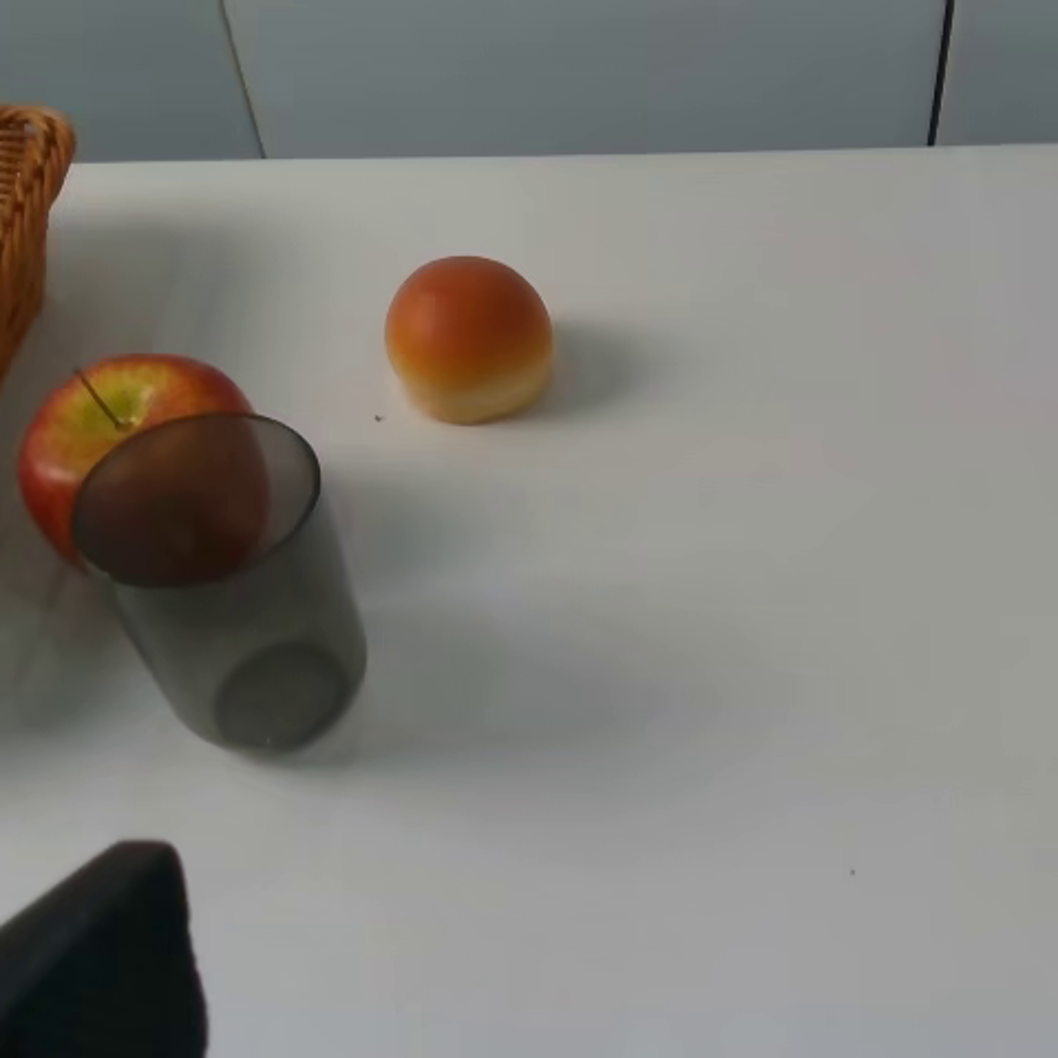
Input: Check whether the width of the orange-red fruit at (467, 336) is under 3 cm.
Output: no
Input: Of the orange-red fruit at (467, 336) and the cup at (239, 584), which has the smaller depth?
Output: the cup
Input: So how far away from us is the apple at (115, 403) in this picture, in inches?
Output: 17.7 in
